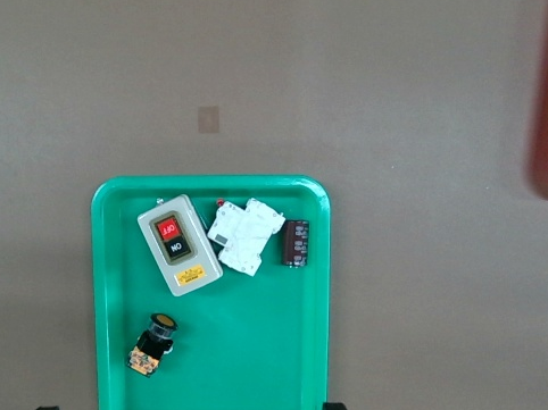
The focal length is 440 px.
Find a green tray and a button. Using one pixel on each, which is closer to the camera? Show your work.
Green tray: at (237, 394), depth ≈ 53.1 cm
Button: at (176, 247), depth ≈ 46.1 cm
Compare the depths: 46.1 < 53.1
Closer: button
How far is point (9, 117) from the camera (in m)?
0.506
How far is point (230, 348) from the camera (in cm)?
52.5
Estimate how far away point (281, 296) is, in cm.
51.5
